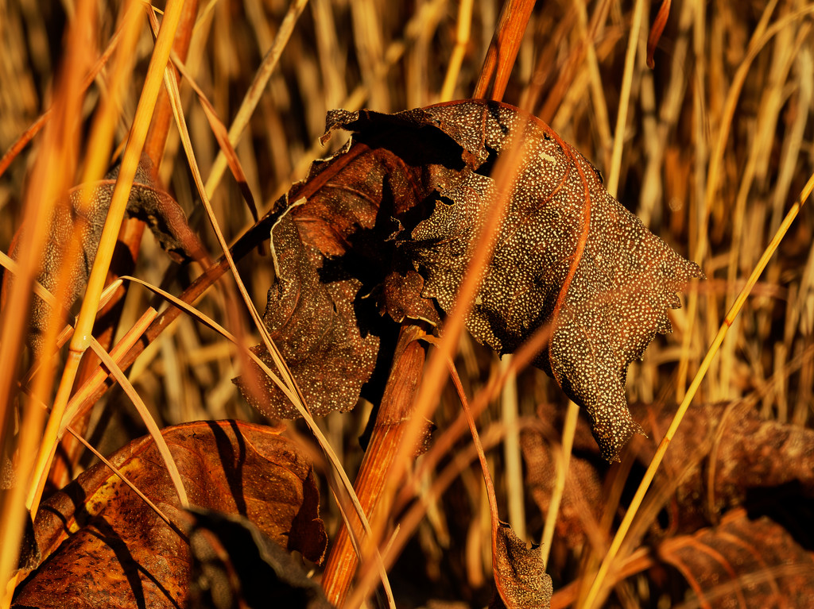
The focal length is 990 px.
The straight-line distance between the dry grass blade at (293, 400) and the plant stem at (378, 458) is 3.5 centimeters.
The 3D distance between the spot at pixel (134, 523) and the spot at pixel (347, 300) comes to 9.8 centimeters.
The depth at the plant stem at (378, 458) is 30.8 centimeters.
The dry grass blade at (293, 400) sits 29.2 centimeters from the camera.
The 3D distance between the spot at pixel (454, 209) and the spot at pixel (598, 326) comes to 5.8 centimeters.
The z-distance from the camera to the spot at pixel (598, 326) is 29.7 centimeters.
The spot at pixel (347, 300) has a depth from the camera of 32.3 centimeters.
From the viewpoint of this photo, the spot at pixel (454, 209) is 27.9 centimeters away.
